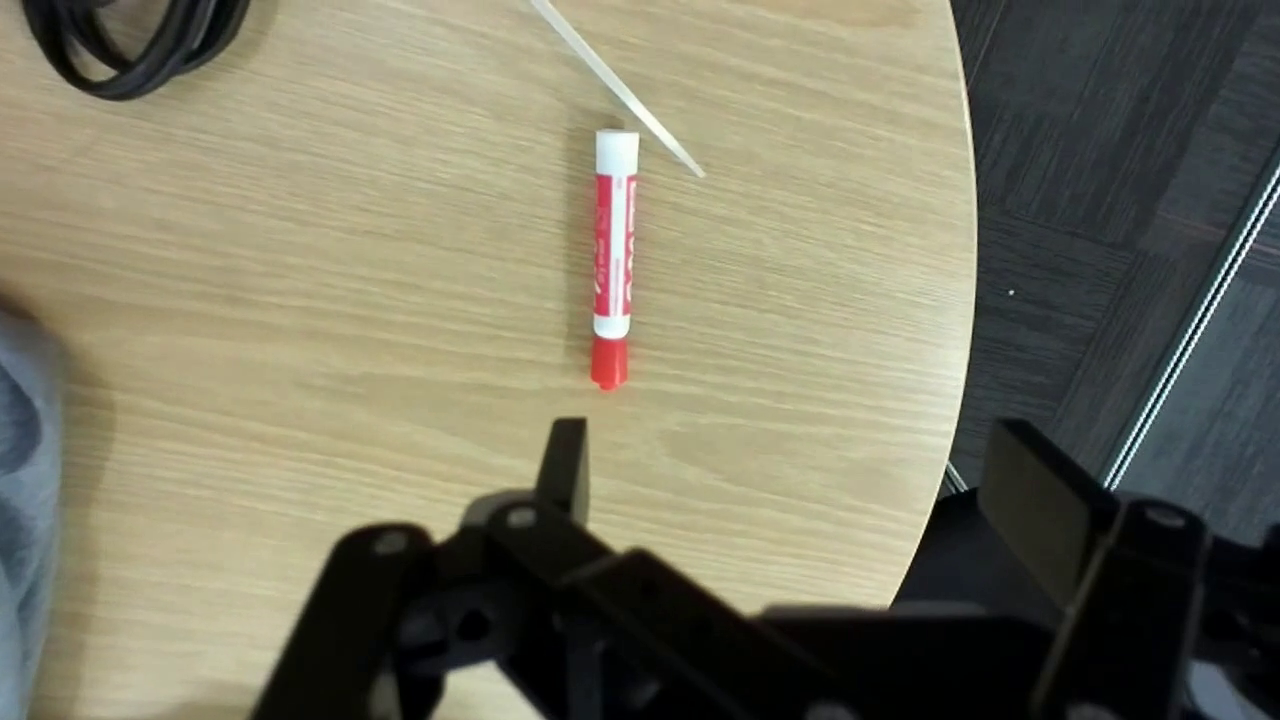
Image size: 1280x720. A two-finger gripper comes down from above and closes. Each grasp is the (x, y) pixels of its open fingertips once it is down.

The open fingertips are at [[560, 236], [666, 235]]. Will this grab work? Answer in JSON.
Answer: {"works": true}

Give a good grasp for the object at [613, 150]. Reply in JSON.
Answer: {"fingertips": [[572, 263], [650, 263]]}

